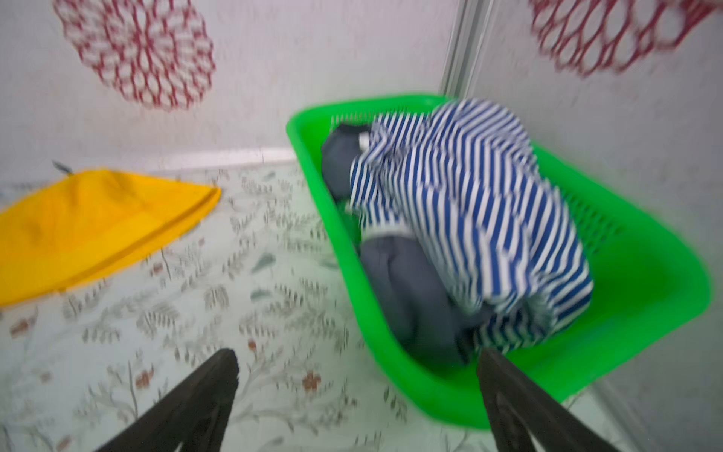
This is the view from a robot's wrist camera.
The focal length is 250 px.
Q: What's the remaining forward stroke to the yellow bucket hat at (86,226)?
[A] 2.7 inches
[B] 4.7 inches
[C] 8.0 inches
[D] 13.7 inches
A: [C] 8.0 inches
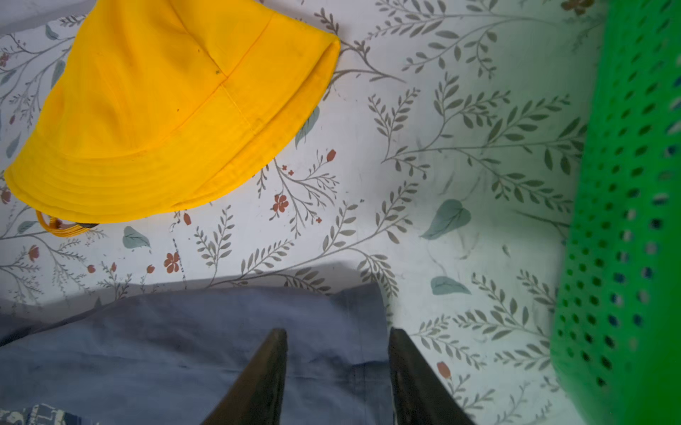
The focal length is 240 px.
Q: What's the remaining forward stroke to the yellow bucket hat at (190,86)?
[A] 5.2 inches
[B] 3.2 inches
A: [A] 5.2 inches
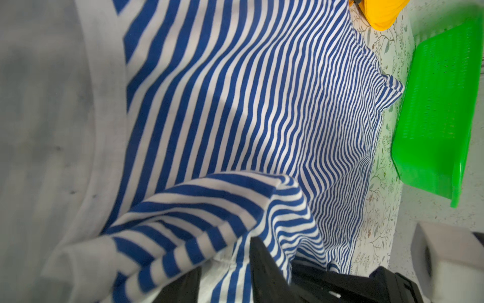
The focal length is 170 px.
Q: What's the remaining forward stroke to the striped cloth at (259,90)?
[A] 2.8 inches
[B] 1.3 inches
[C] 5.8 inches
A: [A] 2.8 inches
